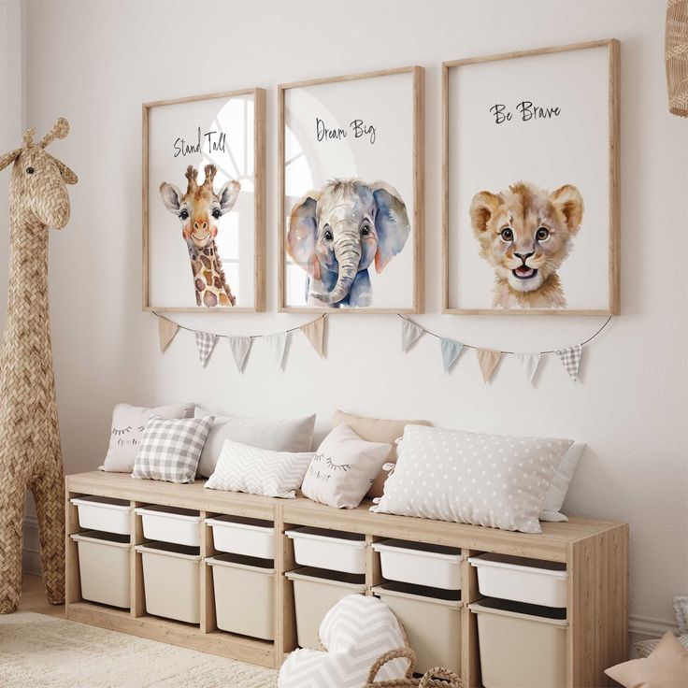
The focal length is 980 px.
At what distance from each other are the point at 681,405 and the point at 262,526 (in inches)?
54.2

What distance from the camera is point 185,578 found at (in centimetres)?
335

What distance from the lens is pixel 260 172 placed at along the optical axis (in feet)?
11.8

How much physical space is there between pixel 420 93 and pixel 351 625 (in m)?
1.70

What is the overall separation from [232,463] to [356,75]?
1.39 m

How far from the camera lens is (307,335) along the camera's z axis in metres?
3.54

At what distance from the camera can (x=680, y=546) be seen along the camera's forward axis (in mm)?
2818

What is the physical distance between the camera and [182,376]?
3883mm

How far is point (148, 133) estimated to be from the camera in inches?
154

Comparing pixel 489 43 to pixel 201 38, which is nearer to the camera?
pixel 489 43

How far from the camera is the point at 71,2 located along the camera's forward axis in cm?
418

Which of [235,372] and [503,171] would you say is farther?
[235,372]

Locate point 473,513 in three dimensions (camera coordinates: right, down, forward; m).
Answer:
(0.36, 0.48, 2.76)

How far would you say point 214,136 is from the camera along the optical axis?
3.74 metres

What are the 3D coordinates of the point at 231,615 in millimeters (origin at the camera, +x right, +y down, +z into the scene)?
(-374, 902, 3256)

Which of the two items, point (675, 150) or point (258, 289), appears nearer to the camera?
point (675, 150)

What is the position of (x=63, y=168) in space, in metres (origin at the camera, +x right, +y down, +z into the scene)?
(-1.10, -0.68, 3.82)

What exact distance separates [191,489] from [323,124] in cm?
136

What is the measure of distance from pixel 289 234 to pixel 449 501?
1.24 metres

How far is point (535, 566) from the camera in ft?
8.90

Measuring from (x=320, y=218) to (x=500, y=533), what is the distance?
134 cm
